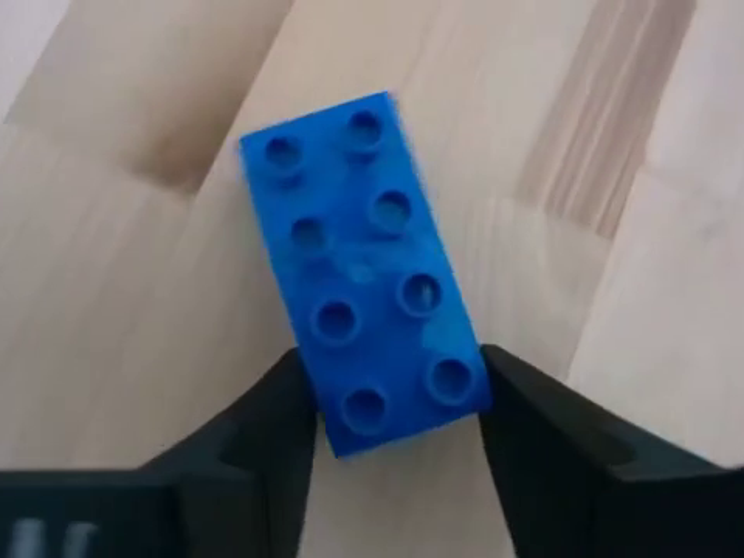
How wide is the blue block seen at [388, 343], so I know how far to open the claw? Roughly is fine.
About 3 cm across.
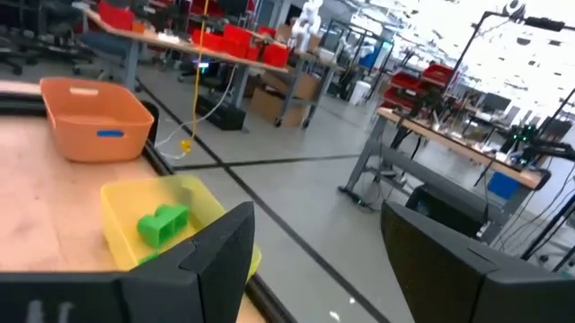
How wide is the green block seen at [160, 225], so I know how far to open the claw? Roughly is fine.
About 4 cm across.
